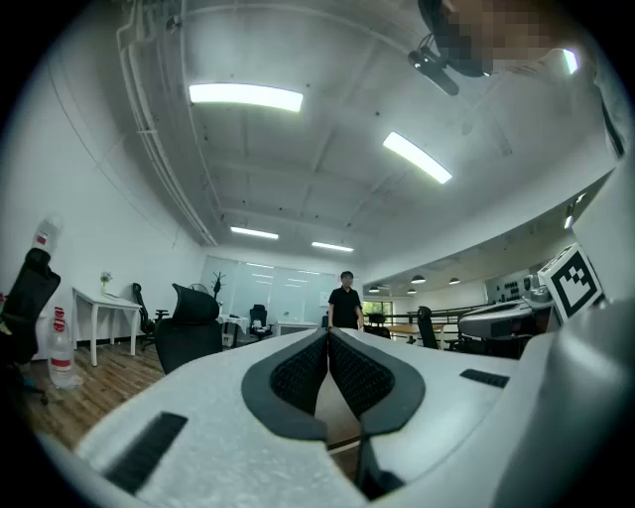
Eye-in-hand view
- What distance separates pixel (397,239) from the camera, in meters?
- Roughly 4.122 meters.
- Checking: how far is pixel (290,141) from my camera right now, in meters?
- 2.316 meters or so.
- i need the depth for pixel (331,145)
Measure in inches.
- About 93.2 inches.
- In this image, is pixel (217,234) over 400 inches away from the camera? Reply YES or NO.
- NO
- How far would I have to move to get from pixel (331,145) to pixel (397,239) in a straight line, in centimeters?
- Close to 308.9 centimeters.
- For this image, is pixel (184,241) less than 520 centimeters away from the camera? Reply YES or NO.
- YES
